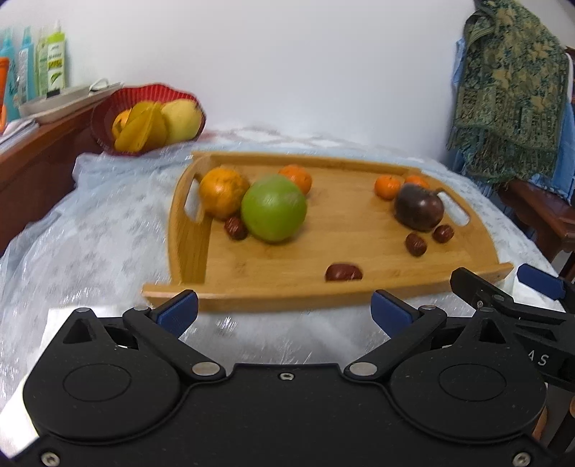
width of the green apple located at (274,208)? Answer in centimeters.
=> 5.6
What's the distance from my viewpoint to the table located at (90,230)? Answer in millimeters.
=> 252
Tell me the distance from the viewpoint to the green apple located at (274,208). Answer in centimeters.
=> 22.1
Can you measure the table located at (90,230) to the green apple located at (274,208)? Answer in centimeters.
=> 22.2
